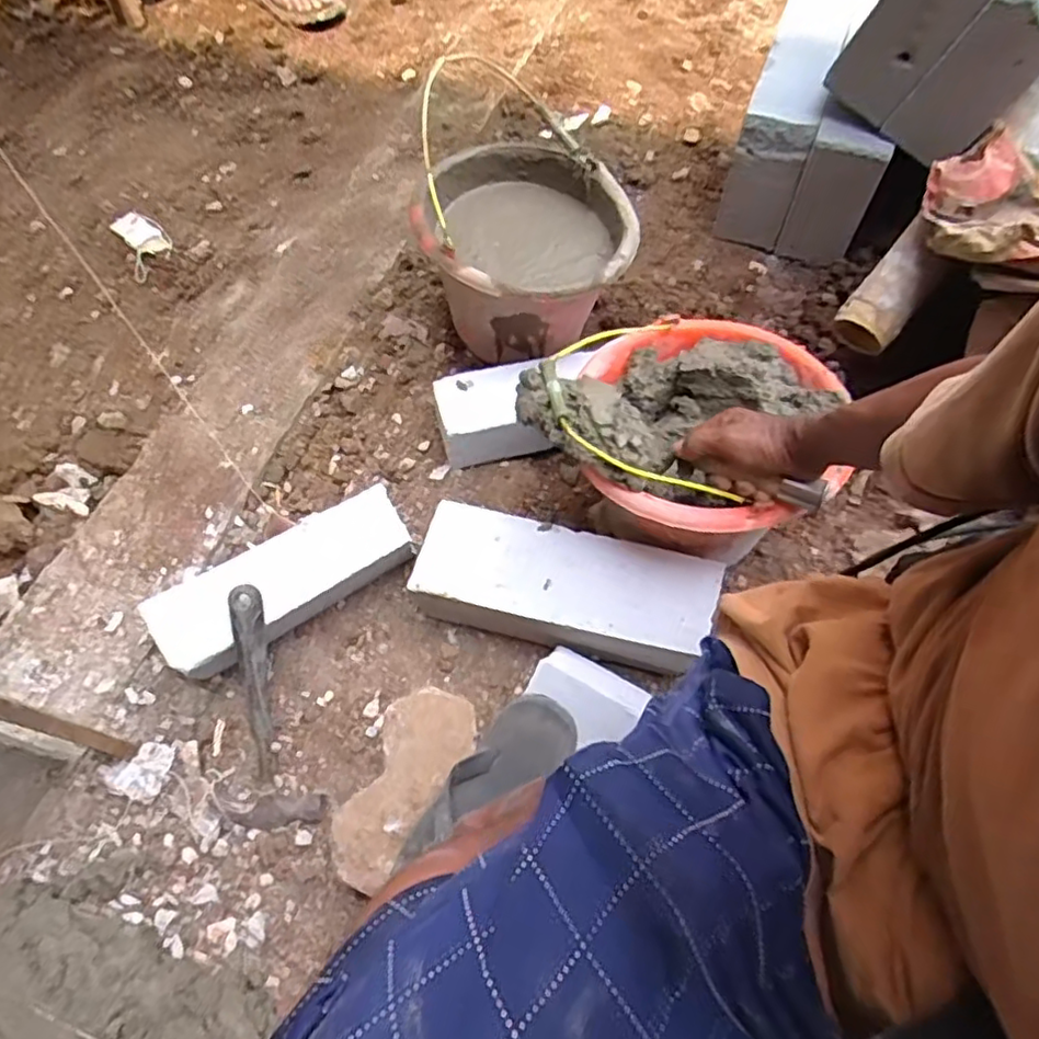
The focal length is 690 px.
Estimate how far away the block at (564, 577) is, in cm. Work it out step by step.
Edges: (418, 552), (711, 624)
Actual size ≈ 33.9 cm
Size in the image = sqrt((711 - 418)^2 + (624 - 552)^2) = 302 px
Distance = focal length * actual size / size in the image = 690 * 33.9 / 302 = 77.5 cm
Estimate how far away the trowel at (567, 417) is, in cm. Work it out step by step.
Edges: (538, 365), (819, 508)
Actual size ≈ 30.7 cm
Size in the image = sqrt((819 - 538)^2 + (508 - 365)^2) = 315 px
Distance = focal length * actual size / size in the image = 690 * 30.7 / 315 = 67.2 cm
